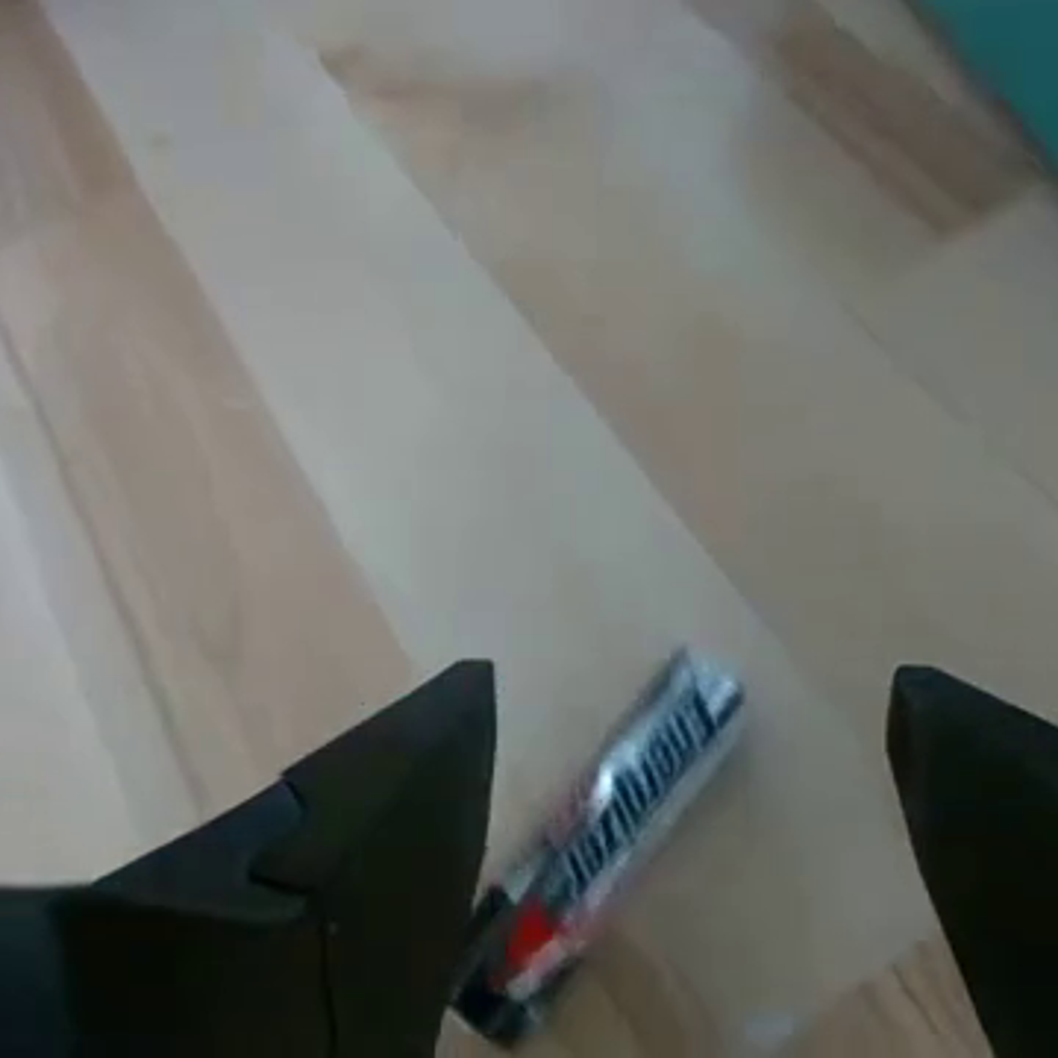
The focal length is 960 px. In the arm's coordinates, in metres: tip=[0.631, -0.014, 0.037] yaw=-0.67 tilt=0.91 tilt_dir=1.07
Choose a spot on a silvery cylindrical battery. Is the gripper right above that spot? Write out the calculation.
Silvery cylindrical battery: at (606, 833)
Going straight down, the gripper lands at: (697, 705)
Offset right in the picture ~ -0.010 m
Offset up in the picture ~ -0.014 m
Picture right, in the arm's axes = (cos(yaw), sin(yaw)) = (cos(-0.67), sin(-0.67)) = (0.784, -0.621)
Picture up, in the arm's axes = (-sin(yaw), cos(yaw)) = (0.621, 0.784)
Move = offset right * picture right + offset up * picture up = -0.010 * (0.784, -0.621) + (-0.014) * (0.621, 0.784) = (-0.017, -0.005) m
New position = tip + move = (0.631, -0.014) + (-0.017, -0.005) = (0.614, -0.019) m
Length of the move = sqrt((-0.017)**2 + (-0.005)**2) = 0.018 m
Lined up (within 0.02 m)? 0.018 < 0.02, so yes
